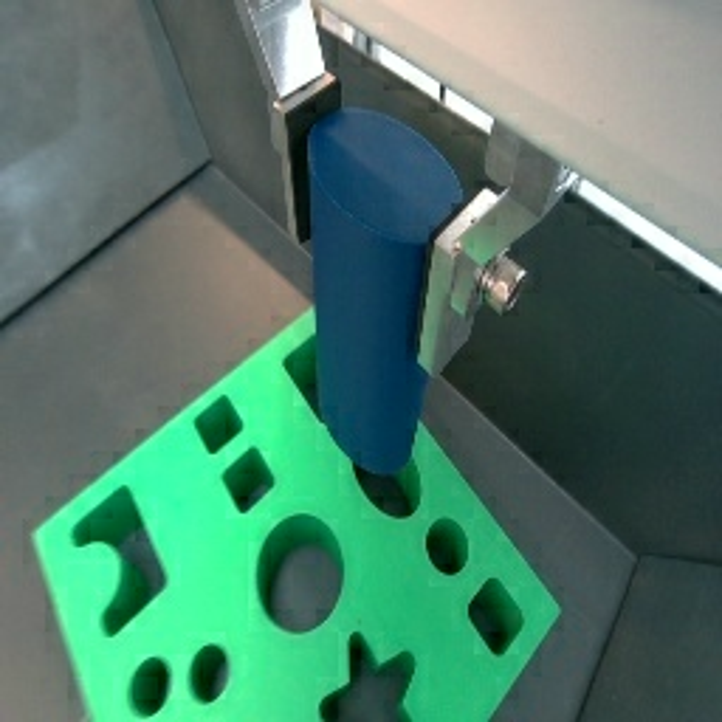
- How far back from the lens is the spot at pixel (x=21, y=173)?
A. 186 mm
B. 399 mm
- B
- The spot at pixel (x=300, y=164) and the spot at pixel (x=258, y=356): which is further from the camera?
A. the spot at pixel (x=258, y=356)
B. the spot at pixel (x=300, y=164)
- A
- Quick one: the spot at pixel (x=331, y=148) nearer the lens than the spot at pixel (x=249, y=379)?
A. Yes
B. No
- A
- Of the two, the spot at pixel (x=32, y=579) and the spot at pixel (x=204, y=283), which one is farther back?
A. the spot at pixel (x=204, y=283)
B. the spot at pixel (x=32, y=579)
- A
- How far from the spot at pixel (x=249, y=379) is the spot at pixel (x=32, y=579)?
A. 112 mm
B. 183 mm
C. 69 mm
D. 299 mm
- B
